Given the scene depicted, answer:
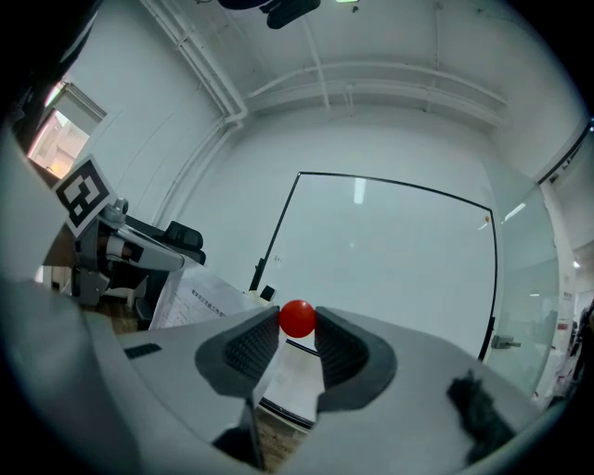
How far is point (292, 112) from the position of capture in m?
1.833

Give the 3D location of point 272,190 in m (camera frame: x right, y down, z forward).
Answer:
(-0.246, -0.436, 1.292)

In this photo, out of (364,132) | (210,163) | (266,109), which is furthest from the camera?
(266,109)

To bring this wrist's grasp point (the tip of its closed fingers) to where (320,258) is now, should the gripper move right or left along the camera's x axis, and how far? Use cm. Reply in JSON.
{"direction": "right", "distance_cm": 10.7}

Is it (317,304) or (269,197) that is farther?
(269,197)

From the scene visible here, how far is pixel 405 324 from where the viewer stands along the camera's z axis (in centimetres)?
41.3

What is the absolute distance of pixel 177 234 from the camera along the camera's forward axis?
90.2cm

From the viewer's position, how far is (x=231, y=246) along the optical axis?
1218mm

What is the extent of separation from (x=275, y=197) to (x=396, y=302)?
117.5 centimetres

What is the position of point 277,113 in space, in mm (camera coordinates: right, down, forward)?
(-353, -2148, 1976)

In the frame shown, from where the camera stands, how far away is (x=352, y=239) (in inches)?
23.48

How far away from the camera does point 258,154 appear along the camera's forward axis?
1.616 meters

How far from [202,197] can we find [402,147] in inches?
96.80

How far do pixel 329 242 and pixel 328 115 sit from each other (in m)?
1.794

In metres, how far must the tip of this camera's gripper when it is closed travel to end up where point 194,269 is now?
0.159

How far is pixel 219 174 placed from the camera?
176.3 cm

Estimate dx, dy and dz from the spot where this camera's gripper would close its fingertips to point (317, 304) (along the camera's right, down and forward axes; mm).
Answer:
(90, 235, 442)

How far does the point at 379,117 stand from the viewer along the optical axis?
4.151 feet

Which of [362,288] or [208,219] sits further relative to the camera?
[208,219]

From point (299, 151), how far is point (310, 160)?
23.0 centimetres

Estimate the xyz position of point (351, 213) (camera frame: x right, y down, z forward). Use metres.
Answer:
(0.253, -0.106, 0.638)

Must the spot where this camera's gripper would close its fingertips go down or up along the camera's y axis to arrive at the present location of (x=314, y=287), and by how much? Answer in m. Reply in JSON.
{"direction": "down", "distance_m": 0.167}

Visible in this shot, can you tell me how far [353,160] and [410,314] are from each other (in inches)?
48.61

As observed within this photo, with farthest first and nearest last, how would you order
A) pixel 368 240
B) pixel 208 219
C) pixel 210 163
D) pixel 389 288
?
pixel 210 163, pixel 208 219, pixel 368 240, pixel 389 288

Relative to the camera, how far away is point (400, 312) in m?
0.437

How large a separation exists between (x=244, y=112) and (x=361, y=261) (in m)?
2.225

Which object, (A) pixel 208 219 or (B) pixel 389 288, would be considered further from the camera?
(A) pixel 208 219
